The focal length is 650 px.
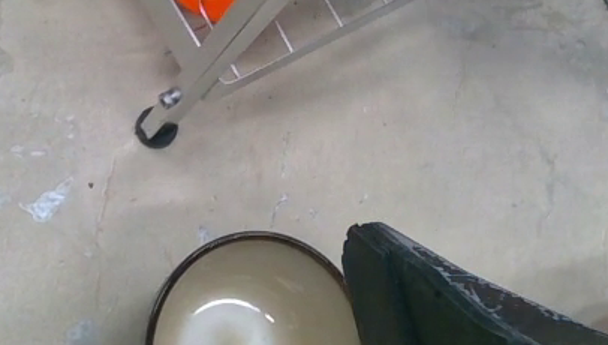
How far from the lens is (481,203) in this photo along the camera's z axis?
1.486 feet

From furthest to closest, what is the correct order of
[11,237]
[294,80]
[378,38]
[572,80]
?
[572,80] → [378,38] → [294,80] → [11,237]

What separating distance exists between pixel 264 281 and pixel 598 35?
0.365 m

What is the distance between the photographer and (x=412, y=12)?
465mm

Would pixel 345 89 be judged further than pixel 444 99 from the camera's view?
No

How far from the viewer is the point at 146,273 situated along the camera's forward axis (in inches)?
13.33

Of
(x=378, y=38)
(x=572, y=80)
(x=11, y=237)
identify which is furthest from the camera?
(x=572, y=80)

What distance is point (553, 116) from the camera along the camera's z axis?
502 mm

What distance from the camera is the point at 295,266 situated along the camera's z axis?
325mm

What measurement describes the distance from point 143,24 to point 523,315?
31.5cm

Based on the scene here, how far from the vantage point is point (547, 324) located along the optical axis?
0.319 ft

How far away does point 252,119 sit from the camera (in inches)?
15.29

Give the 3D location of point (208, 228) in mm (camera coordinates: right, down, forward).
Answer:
(-54, 31, 360)

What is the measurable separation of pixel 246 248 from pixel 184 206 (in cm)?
6.2

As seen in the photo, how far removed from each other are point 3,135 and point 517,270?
33.3cm

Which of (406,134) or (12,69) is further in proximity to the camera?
(406,134)

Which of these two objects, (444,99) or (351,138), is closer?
(351,138)

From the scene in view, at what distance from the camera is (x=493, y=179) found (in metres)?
0.462

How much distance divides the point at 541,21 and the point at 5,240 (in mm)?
420

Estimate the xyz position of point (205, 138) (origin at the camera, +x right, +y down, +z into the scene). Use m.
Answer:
(-0.058, -0.020, 0.371)

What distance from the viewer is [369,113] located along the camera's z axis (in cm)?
42.8

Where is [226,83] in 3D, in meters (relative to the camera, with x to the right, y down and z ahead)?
(-0.045, -0.051, 0.366)

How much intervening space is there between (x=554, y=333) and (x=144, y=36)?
1.043 ft
